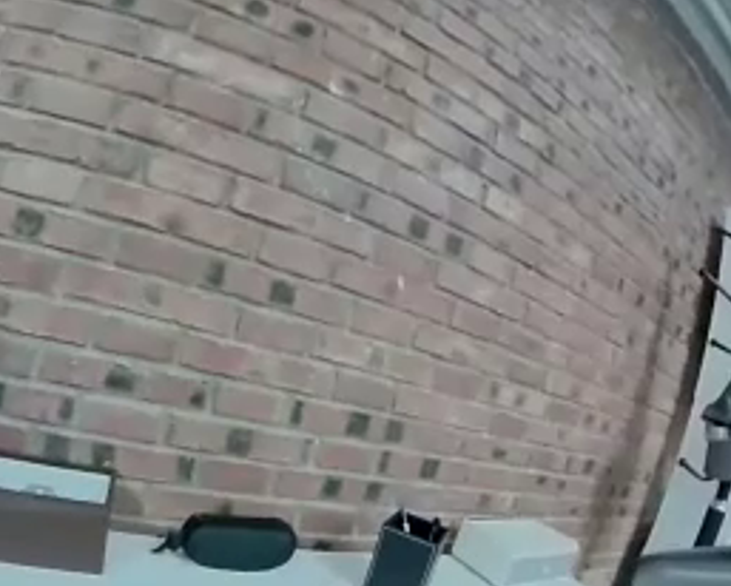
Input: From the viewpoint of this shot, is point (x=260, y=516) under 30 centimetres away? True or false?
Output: False.
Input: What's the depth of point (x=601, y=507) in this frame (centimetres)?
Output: 106.4 centimetres.
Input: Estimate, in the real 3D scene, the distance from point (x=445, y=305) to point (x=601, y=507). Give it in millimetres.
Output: Roughly 848 millimetres in a straight line.
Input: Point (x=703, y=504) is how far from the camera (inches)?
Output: Around 39.3 inches.
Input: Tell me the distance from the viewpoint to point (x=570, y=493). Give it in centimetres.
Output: It's roughly 98.2 centimetres from the lens.
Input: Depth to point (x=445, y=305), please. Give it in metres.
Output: Maybe 0.781 metres.
